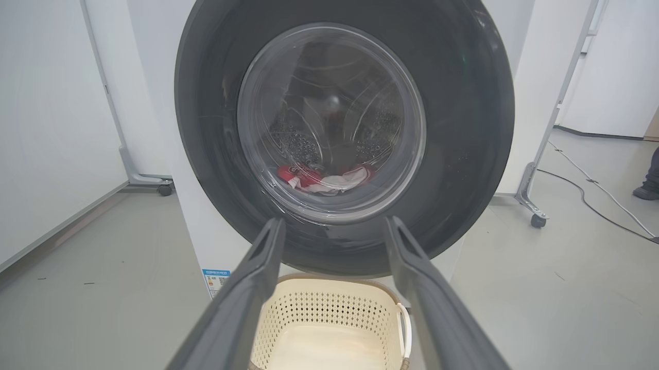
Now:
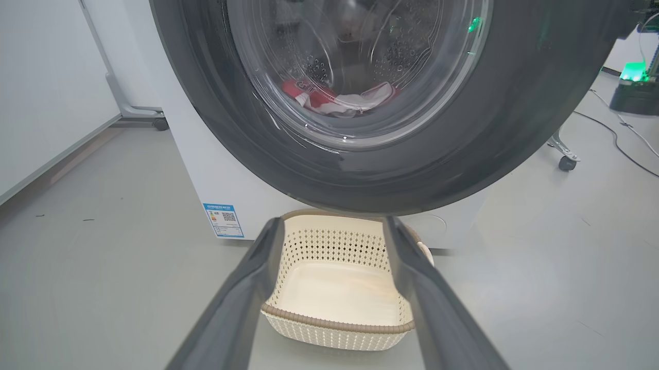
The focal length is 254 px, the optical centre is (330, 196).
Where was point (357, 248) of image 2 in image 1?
[344, 310]
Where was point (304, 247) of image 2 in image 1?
[294, 310]
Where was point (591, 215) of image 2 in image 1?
[567, 269]
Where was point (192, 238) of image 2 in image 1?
[187, 301]
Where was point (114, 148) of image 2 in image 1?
[118, 213]
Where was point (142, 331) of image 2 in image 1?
out of view
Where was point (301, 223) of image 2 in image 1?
[292, 287]
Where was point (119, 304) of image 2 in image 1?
[114, 369]
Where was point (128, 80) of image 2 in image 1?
[138, 152]
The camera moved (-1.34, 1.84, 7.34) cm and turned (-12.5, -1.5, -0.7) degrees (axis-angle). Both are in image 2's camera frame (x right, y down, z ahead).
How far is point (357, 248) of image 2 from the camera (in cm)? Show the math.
In image 1: (344, 310)
Lens distortion: small
Corrected for the turn = (344, 310) rotated by (12.5, 1.5, 0.7) degrees = (349, 249)
Disparity in x = 349 - 357 = -8 px, too small to triangulate
Depth by eye: about 48.1 cm
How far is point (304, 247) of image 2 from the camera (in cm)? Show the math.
In image 1: (294, 310)
Lens distortion: small
Corrected for the turn = (294, 310) rotated by (12.5, 1.5, 0.7) degrees = (302, 248)
Disparity in x = 302 - 304 = -2 px, too small to triangulate
Depth by eye: about 49.0 cm
